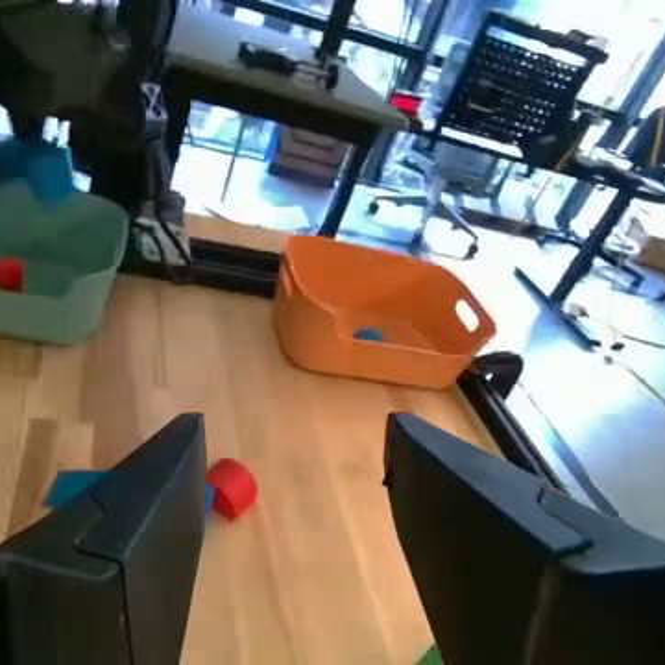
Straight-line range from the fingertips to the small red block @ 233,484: 297 millimeters.
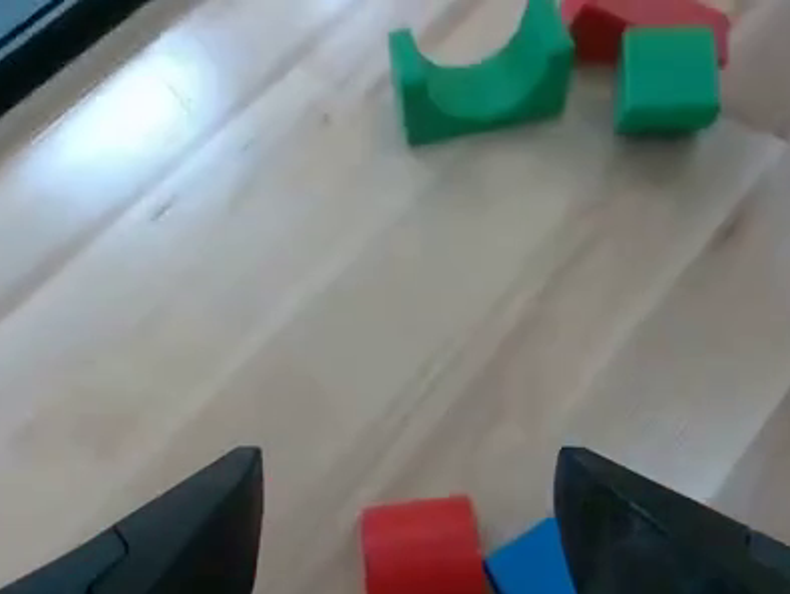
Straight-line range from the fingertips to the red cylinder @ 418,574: 61 millimeters.
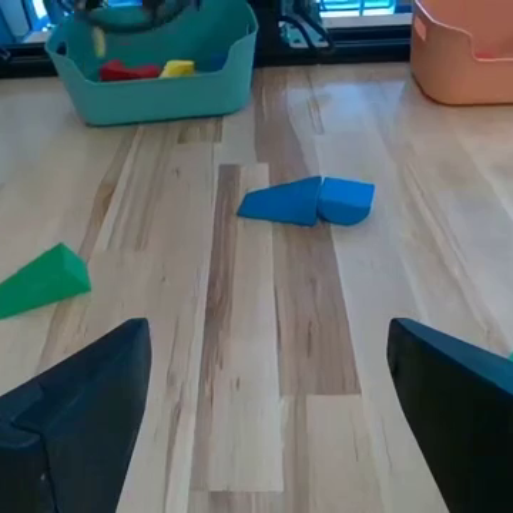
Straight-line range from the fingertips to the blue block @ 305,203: 243 millimeters.
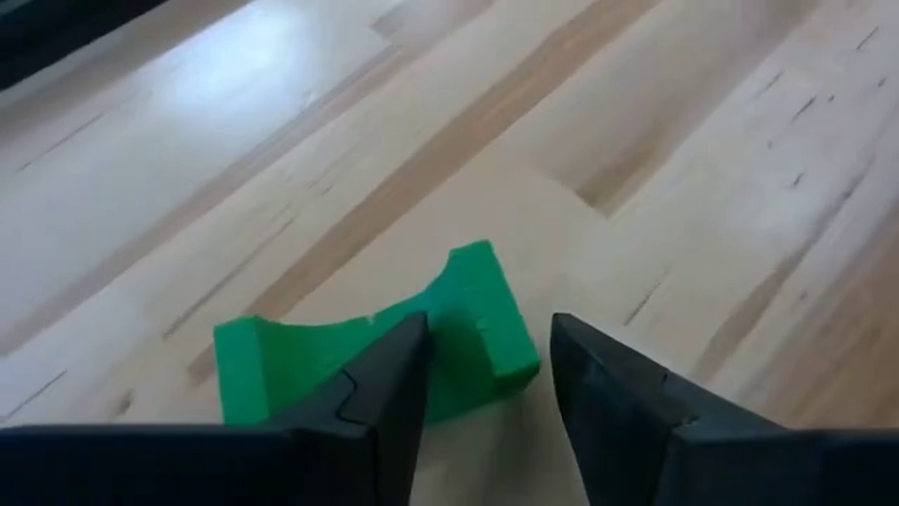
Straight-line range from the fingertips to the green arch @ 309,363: 43 millimeters.
